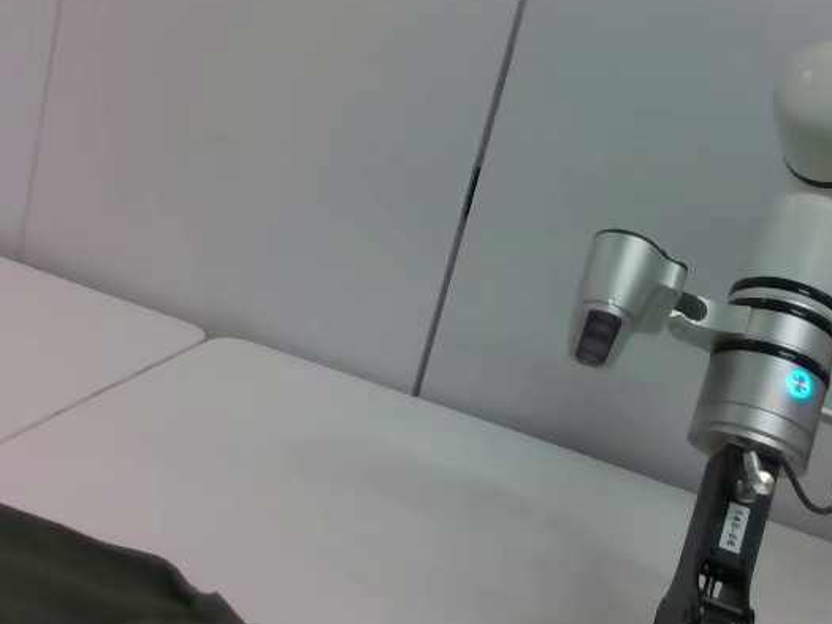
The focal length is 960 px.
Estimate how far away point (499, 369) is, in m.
0.80
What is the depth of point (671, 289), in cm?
46.0
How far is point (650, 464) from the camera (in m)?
0.80
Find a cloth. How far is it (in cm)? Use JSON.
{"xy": [83, 597], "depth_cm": 45.4}
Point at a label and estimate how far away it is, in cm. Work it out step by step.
Location: (734, 526)
Edge pixels: (728, 550), (739, 505)
Apparent size = √((739 − 728)² + (550 − 505)²) = 46 px
Physical size ≈ 1.9 cm
Distance from the camera = focal length × physical size / apparent size = 960 × 1.9 / 46 = 39.7 cm
